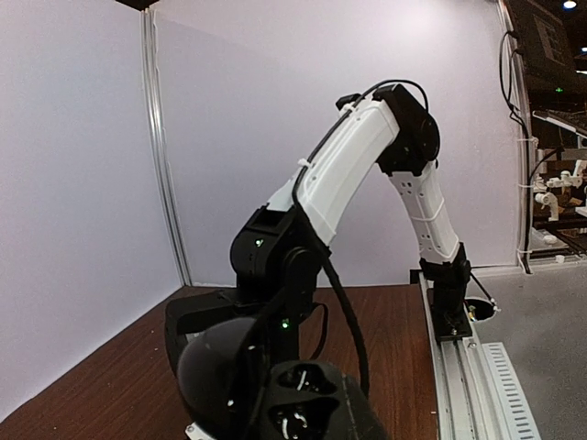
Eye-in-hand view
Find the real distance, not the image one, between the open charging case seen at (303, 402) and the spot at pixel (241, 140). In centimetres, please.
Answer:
Around 81.6 centimetres.
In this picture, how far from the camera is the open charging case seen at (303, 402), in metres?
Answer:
Around 0.072 metres.
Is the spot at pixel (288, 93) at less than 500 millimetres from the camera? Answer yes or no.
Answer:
No.
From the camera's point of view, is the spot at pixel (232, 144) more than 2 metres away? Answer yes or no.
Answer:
No.
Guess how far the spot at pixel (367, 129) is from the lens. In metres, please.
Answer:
Around 0.310 metres.
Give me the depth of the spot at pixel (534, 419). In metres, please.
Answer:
Around 0.263 metres.
